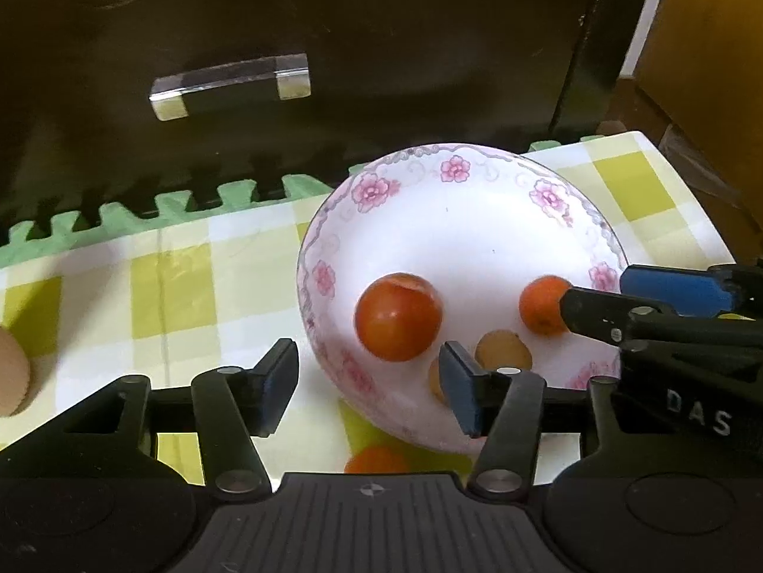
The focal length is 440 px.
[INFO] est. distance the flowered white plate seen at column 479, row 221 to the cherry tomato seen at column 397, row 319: 103 mm
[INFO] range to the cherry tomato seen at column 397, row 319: 203 mm
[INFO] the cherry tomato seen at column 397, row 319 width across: 43 mm
